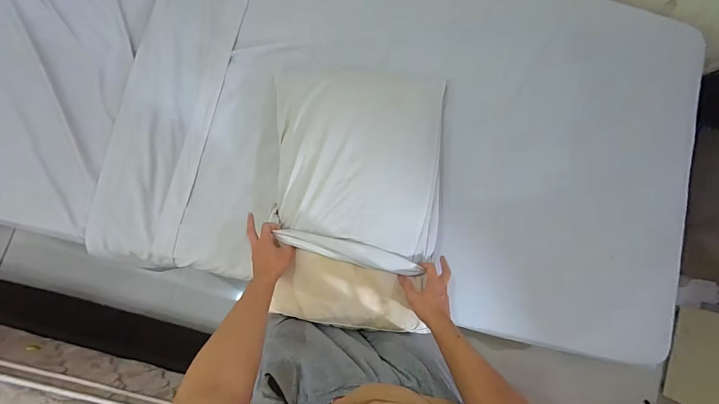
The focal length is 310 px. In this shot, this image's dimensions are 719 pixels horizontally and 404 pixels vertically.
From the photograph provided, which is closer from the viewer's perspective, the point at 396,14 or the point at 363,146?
the point at 363,146

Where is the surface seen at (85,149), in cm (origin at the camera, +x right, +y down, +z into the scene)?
(-67.7, -13.0, 76.8)

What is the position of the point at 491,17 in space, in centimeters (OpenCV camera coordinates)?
(39.9, -55.9, 94.2)

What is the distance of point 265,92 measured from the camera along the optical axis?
2.667 ft

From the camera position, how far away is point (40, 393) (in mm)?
715

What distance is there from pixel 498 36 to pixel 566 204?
1.806 ft

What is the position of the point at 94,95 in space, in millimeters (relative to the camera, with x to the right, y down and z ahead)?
(-671, -269, 786)

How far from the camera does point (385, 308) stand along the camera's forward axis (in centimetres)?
66.2

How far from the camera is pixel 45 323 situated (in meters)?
1.105

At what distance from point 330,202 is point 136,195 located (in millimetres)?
486

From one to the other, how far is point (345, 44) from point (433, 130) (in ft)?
1.242

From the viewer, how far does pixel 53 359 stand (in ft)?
2.663

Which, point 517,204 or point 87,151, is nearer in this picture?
point 87,151

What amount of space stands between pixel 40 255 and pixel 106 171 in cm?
96.8

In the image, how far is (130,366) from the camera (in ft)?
2.942

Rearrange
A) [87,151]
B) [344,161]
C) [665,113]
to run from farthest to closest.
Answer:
[665,113], [87,151], [344,161]

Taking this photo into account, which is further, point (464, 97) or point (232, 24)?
point (464, 97)

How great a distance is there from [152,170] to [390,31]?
0.761 meters

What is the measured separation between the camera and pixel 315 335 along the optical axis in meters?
0.615

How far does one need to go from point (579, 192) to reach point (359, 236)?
28.60 inches

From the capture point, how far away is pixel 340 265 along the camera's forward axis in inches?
26.09

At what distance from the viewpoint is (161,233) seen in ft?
2.497

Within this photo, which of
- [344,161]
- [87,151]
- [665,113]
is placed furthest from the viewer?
[665,113]
